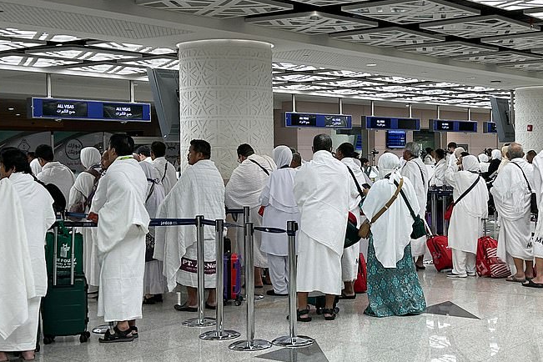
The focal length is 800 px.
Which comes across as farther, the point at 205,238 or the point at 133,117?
the point at 133,117

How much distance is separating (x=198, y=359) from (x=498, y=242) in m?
5.72

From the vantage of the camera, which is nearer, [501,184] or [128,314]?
[128,314]

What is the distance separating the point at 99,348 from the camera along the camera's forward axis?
7.04m

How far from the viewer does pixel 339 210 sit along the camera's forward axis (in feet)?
25.8

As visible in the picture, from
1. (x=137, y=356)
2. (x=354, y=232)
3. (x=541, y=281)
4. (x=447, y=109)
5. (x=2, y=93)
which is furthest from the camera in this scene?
(x=447, y=109)

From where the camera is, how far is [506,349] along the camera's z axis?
6.58 m

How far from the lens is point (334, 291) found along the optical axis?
7836mm

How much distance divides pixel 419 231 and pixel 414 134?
2761cm

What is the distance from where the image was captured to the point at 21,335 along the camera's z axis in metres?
6.45

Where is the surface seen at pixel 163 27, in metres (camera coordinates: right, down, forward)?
(-1.53, -2.19, 11.40)

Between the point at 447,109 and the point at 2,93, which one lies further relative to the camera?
the point at 447,109

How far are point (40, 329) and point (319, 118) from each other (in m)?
19.6

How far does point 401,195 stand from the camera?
26.8 ft

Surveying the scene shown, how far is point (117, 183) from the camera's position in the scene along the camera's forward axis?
7114 mm

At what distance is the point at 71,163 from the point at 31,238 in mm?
20263

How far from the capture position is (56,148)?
26.0 meters

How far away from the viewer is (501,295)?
9.35 meters

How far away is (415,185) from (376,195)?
4.45 m

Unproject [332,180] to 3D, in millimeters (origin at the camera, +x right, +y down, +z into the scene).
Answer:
(597, -4, 7786)

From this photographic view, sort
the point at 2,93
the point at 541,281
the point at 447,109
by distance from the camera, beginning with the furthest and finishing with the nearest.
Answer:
the point at 447,109 → the point at 2,93 → the point at 541,281

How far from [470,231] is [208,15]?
4.80m

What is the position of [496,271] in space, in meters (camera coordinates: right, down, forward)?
(3.08, 1.24, 10.78)
